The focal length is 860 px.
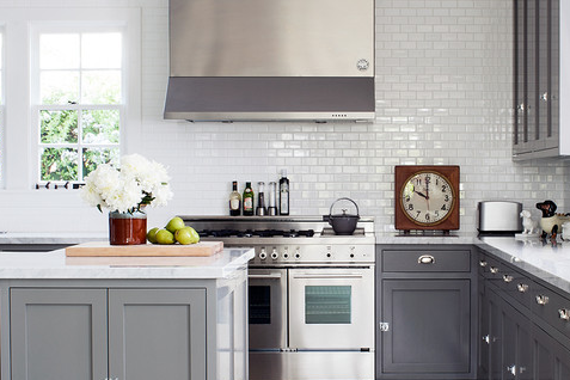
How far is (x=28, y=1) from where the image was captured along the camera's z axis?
244 inches

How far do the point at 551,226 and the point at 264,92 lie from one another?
2.01m

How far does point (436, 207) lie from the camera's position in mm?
5864

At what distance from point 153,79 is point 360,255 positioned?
1.97 metres

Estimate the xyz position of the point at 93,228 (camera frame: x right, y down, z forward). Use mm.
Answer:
(-1316, 273, 6098)

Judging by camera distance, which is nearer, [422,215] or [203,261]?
[203,261]

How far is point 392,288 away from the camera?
534 centimetres

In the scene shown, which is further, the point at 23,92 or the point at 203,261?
the point at 23,92

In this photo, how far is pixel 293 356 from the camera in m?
5.35

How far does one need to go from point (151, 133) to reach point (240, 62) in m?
0.90

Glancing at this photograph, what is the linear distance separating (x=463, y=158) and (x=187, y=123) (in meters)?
1.94

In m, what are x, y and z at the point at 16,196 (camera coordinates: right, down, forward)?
(-1.86, 0.05, 6.20)

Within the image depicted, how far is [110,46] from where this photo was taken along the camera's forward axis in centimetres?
625

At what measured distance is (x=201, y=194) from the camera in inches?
241

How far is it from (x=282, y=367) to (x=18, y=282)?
7.77 feet

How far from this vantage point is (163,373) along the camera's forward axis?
10.8 feet

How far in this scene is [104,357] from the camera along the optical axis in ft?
10.9

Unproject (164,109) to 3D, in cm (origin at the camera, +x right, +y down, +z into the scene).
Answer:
(-80, -54, 590)

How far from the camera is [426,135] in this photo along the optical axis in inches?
233

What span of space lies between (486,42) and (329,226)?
5.50 ft

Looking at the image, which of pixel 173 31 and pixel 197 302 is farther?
pixel 173 31
